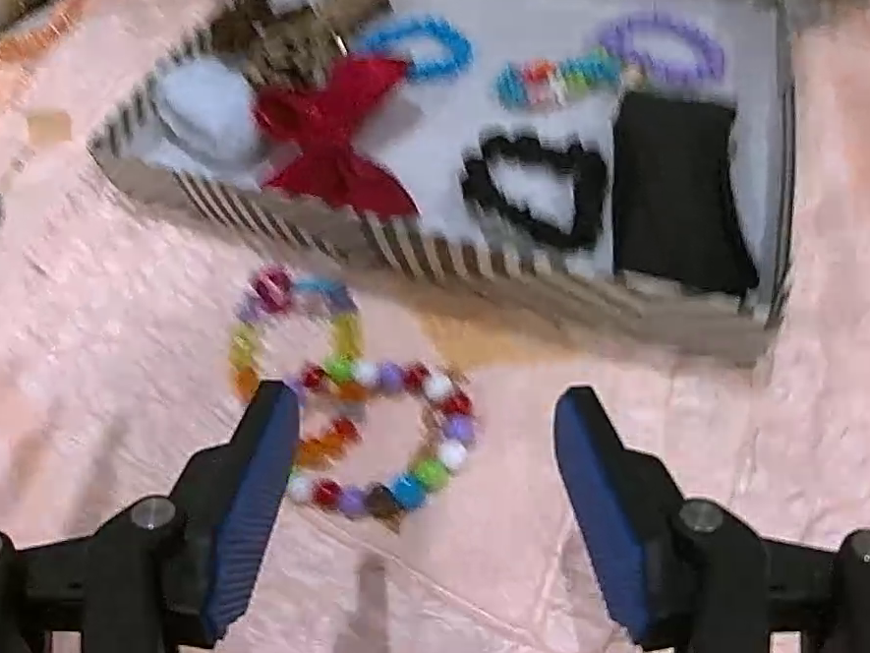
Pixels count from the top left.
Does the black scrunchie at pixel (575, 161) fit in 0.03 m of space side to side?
No
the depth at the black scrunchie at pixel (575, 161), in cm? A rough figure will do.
25 cm
